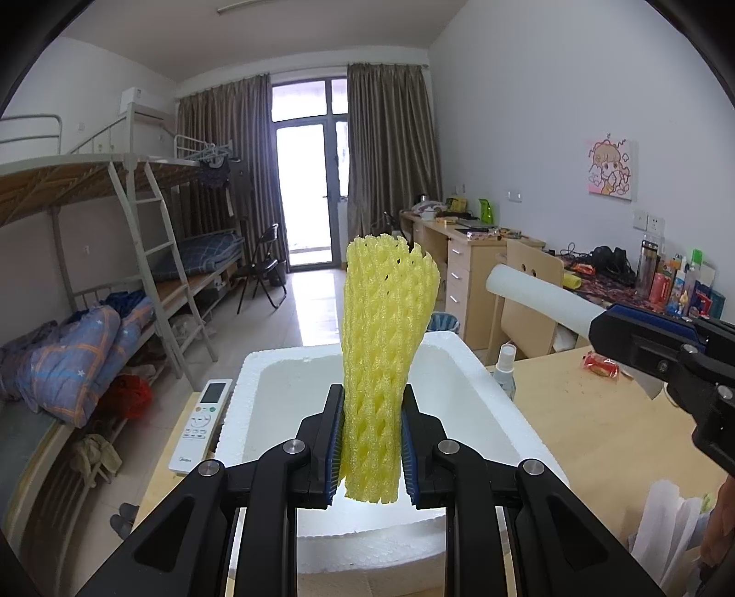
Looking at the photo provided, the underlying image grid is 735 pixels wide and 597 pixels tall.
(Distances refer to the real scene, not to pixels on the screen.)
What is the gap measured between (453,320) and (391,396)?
1614 millimetres

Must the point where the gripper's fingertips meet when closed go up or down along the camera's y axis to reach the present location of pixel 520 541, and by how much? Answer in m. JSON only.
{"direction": "down", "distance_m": 0.021}

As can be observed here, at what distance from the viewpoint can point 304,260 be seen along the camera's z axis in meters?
3.63

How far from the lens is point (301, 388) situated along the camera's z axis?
219mm

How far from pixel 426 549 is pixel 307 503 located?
5.9 centimetres

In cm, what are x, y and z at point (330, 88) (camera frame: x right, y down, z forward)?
(-48.8, -292.7, 266.4)

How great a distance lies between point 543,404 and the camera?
0.35 metres

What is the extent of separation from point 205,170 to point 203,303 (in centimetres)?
129.9

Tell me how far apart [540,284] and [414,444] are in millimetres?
95

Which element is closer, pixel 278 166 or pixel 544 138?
pixel 544 138

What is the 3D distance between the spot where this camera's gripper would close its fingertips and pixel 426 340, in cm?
11.3

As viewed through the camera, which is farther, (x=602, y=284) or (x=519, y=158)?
(x=519, y=158)

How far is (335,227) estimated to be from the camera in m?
3.47

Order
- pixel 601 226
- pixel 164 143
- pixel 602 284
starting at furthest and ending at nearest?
pixel 164 143, pixel 601 226, pixel 602 284

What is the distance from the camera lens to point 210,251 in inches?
102.46

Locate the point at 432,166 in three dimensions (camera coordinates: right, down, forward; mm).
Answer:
(770, -1878, 3044)

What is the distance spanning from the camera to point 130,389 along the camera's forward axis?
3.713 feet

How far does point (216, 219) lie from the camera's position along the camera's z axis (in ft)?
9.97

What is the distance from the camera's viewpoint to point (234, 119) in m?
2.52

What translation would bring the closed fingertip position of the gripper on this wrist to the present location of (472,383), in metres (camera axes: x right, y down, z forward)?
(0.071, 0.009, 0.050)

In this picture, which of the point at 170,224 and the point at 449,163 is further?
the point at 449,163

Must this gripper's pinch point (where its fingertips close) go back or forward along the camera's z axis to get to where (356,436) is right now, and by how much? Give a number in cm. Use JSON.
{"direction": "back", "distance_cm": 3.6}

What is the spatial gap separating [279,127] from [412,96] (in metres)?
1.70

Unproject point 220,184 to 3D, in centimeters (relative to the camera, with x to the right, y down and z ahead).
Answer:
(-138.1, -125.8, 215.5)

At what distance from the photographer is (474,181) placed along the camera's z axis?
2.30 meters

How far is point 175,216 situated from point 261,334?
7.511 ft

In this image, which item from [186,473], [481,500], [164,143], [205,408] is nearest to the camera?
[481,500]
